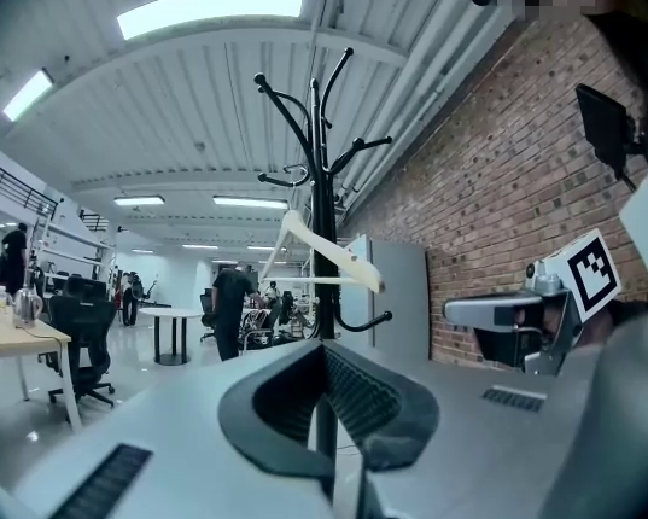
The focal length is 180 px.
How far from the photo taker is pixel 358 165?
1.919 m

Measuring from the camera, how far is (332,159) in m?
2.404

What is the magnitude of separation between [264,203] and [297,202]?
1.065 m

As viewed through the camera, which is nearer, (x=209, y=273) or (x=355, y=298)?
(x=355, y=298)

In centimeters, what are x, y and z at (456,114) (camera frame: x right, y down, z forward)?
(101.5, -109.9, 97.0)

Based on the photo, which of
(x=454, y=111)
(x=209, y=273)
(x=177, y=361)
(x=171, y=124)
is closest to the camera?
(x=454, y=111)

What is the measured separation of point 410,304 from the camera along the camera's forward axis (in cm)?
123.8

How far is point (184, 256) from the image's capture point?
3806 mm

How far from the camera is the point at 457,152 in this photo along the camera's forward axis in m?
1.037

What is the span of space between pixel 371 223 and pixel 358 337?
1722 mm

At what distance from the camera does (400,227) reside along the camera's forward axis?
71.53 inches

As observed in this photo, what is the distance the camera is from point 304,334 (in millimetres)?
4282

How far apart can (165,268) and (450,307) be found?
527.3 cm

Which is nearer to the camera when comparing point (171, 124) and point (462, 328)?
point (462, 328)

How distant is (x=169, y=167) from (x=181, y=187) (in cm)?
39.6

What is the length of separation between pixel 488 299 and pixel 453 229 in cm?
128.3

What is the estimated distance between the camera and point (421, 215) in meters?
1.485

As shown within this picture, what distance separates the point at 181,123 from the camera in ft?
4.776

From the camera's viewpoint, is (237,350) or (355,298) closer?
(355,298)

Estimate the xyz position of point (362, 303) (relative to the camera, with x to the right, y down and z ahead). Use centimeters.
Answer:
(26.7, 30.6, 123.0)

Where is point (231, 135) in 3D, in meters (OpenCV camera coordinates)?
(-1.128, -1.499, 1.802)

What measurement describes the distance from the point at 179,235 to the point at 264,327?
3.320 metres

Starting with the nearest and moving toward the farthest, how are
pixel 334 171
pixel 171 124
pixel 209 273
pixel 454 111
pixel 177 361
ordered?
pixel 334 171, pixel 454 111, pixel 171 124, pixel 177 361, pixel 209 273
